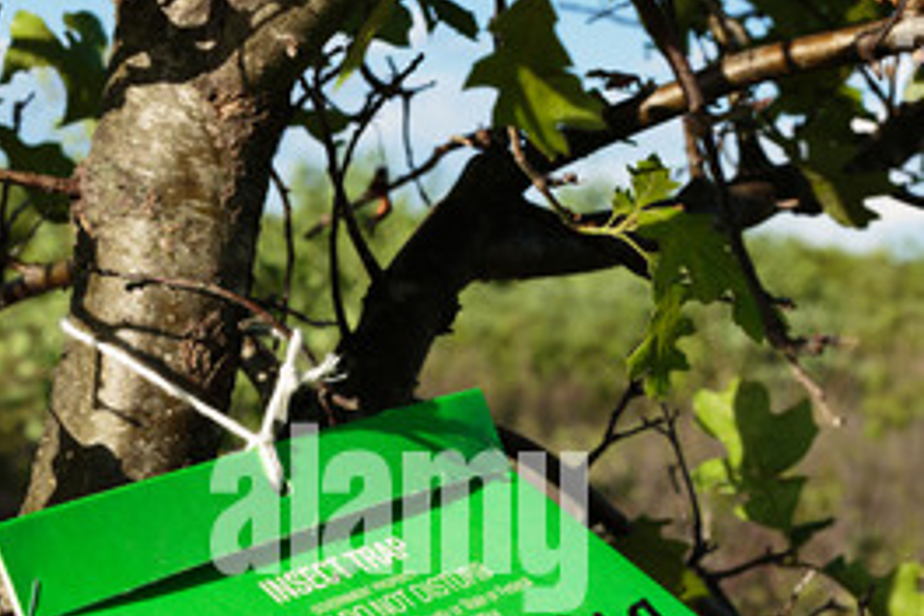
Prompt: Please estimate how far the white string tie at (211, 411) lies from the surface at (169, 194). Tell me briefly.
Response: The distance is about 0.096 m.

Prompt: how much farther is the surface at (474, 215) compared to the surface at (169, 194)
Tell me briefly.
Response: Roughly 0.145 m.

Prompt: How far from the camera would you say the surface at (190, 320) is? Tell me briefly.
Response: Looks like 0.784 m.

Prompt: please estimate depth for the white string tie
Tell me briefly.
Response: Estimated at 0.728 m.

